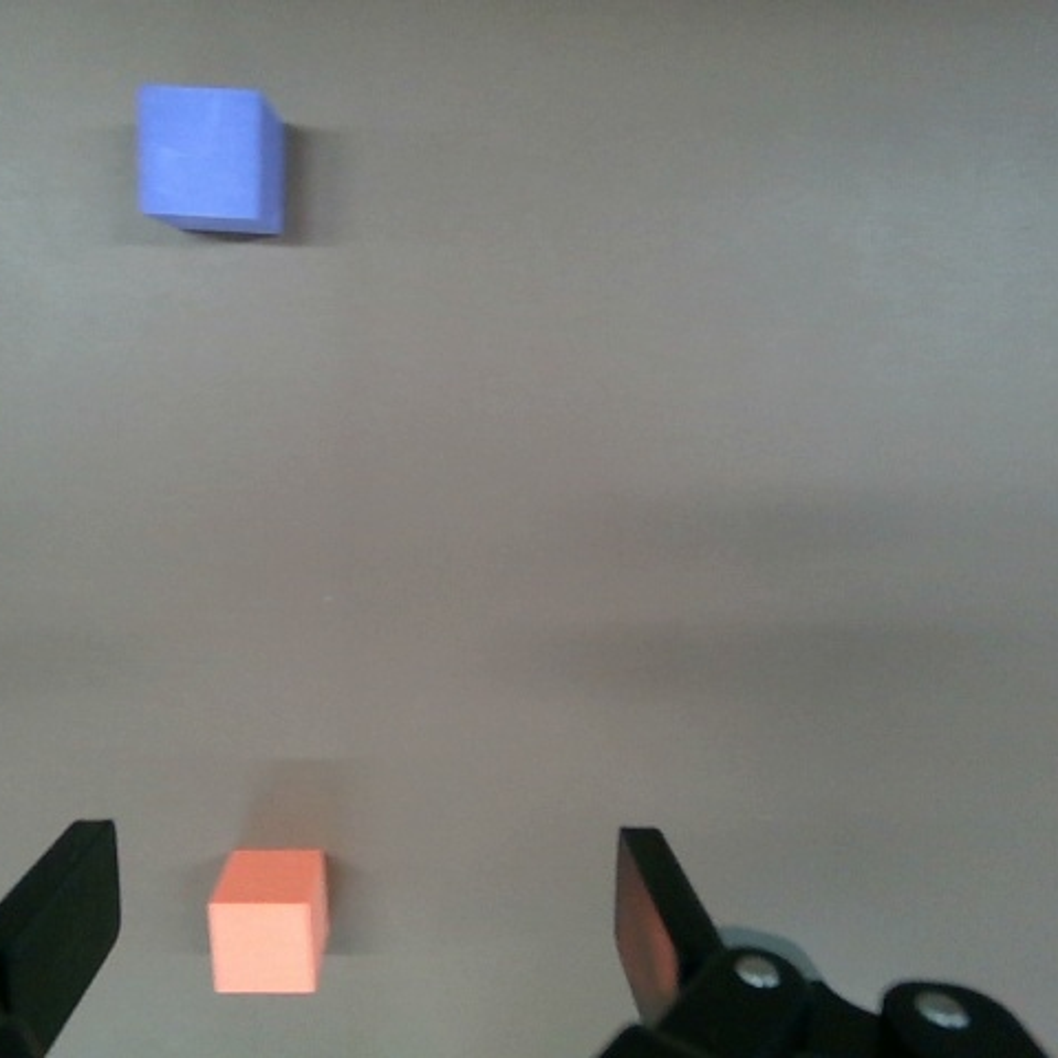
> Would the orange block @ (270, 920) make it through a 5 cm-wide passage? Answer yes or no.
No.
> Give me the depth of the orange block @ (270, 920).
The depth is 52.3 cm.
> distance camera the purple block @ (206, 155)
41.4 cm.
